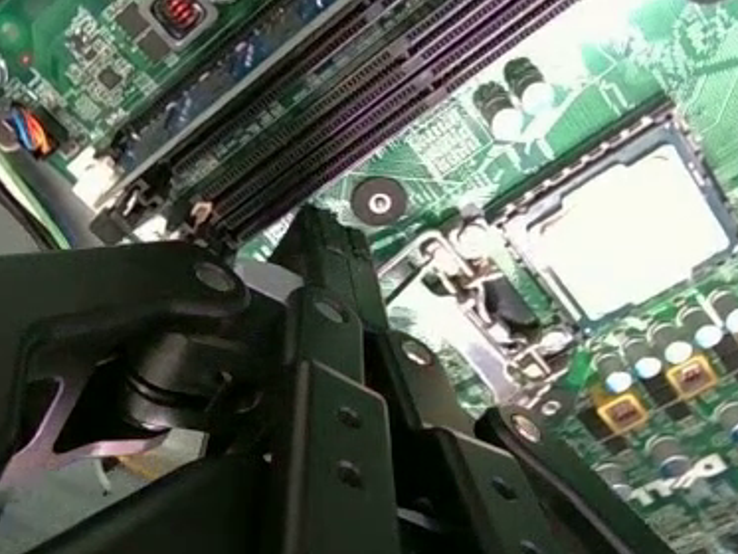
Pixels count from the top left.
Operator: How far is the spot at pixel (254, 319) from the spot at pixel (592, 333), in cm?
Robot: 11 cm
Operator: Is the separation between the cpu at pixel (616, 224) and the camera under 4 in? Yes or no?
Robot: no
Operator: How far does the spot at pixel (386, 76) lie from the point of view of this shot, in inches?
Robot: 6 in
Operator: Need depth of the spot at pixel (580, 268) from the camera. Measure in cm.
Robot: 18 cm
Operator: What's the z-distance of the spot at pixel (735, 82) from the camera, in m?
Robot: 0.17 m
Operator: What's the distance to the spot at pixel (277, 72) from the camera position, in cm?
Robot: 15 cm
